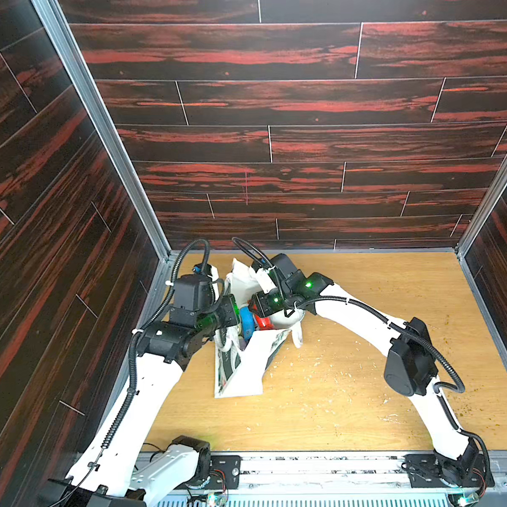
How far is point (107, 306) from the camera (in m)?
0.89
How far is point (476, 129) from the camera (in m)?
0.88
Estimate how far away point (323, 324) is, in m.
1.01
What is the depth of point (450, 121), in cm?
86.7
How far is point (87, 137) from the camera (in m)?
0.82
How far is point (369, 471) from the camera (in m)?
0.76
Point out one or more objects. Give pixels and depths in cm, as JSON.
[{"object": "aluminium front rail", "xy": [285, 477], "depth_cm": 75.3}]
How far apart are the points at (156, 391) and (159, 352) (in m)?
0.06
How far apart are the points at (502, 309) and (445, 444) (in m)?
0.58
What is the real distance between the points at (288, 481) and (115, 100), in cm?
106.6
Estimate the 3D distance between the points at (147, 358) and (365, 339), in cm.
38.1
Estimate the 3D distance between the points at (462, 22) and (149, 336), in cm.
91.9
